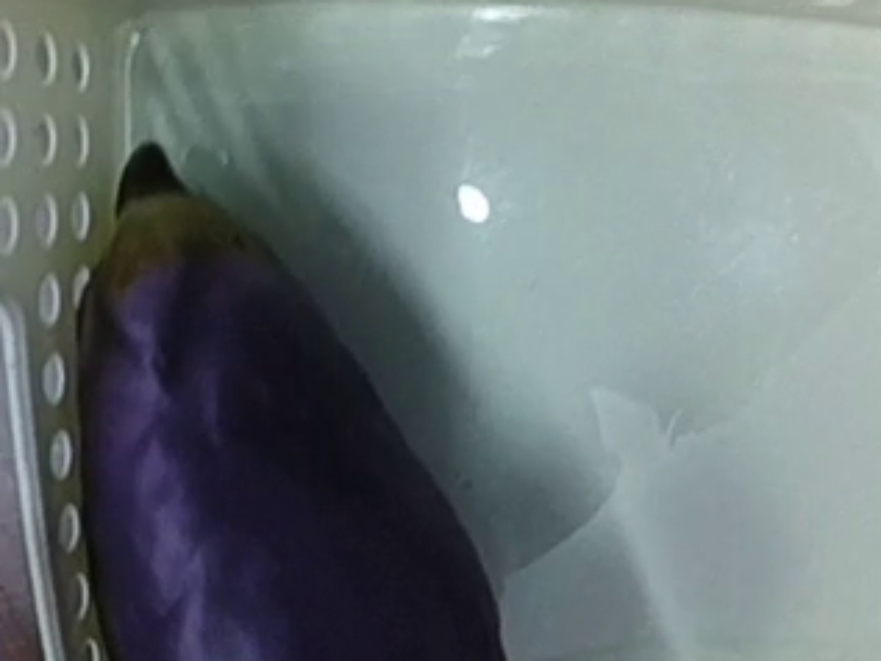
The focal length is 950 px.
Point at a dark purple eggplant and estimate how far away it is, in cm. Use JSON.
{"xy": [295, 601], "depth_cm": 14.5}
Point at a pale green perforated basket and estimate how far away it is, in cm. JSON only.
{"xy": [807, 220], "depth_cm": 19.3}
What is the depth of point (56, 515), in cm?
16.3
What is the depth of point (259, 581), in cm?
14.3
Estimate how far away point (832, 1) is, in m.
0.17
